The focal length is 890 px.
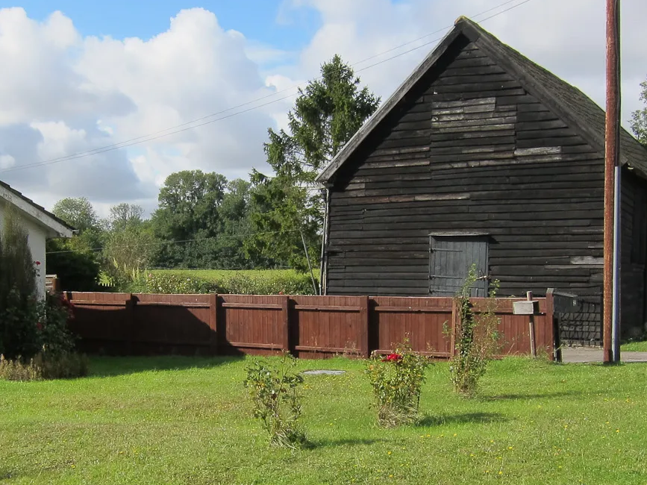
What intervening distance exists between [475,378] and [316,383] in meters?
3.43

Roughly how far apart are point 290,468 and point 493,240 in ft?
51.0

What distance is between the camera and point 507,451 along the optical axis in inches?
375

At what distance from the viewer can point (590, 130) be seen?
2237cm

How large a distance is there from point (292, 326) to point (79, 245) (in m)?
24.2

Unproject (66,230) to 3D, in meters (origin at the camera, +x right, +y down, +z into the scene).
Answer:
(-6.20, -0.29, 21.13)

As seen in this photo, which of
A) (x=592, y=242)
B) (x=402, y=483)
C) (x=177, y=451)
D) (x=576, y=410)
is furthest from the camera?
(x=592, y=242)

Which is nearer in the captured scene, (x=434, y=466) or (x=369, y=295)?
(x=434, y=466)

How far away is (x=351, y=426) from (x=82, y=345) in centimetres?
1362

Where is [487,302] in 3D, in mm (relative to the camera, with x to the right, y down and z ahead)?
(3194, 1199, 17928)

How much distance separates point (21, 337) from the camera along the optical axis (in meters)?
17.5

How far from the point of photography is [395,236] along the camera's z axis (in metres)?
24.6

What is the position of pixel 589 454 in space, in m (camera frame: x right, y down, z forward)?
(2.70, 2.18, 9.33)

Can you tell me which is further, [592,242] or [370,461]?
[592,242]

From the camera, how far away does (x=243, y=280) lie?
4545 centimetres

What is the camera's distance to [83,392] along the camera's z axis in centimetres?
1534

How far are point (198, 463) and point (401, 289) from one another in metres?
15.7

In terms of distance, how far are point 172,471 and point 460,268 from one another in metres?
16.0

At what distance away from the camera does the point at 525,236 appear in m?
23.1

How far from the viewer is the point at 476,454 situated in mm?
9392

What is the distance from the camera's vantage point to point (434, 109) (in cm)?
2433

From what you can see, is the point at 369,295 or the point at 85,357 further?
the point at 369,295

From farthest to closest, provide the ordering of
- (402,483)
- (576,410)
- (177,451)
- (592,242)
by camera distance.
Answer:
(592,242)
(576,410)
(177,451)
(402,483)
